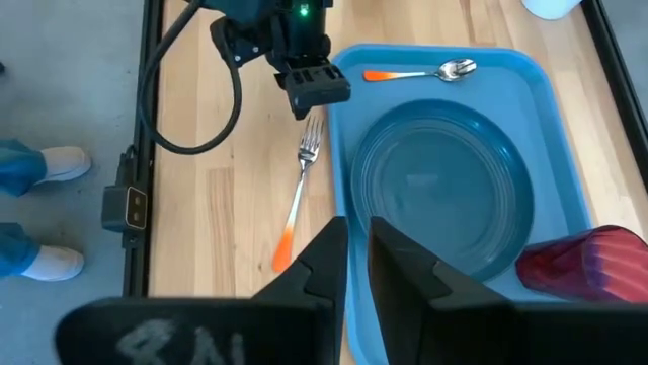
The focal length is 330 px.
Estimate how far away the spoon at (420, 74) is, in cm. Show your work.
True size ~ 15.7 cm
Opposite edges: (370, 81), (476, 67)
Size in the image = sqrt((476 - 370)**2 + (81 - 67)**2) = 107 px
Distance from the camera = focal length * true size / size in the image = 330 * 15.7 / 107 = 48.4 cm
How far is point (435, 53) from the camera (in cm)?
49.3
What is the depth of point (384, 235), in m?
0.095
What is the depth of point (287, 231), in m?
0.405
